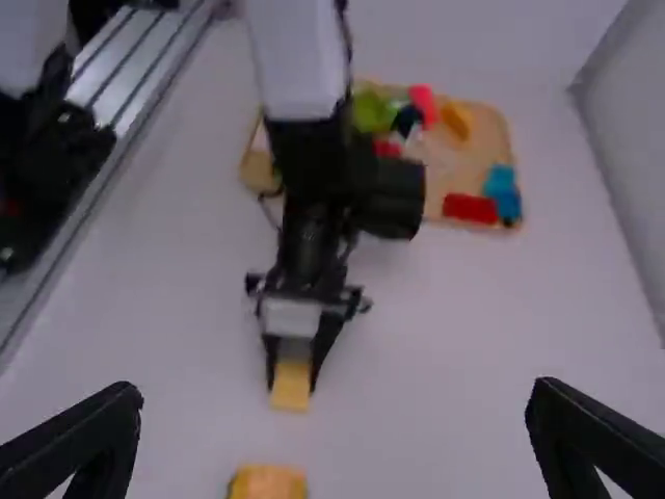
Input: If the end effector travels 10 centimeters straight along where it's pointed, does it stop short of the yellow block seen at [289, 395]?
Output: yep
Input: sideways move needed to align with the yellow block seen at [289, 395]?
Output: 4.1 centimeters left
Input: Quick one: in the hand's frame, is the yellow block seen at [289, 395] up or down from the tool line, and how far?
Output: 19.9 centimeters down
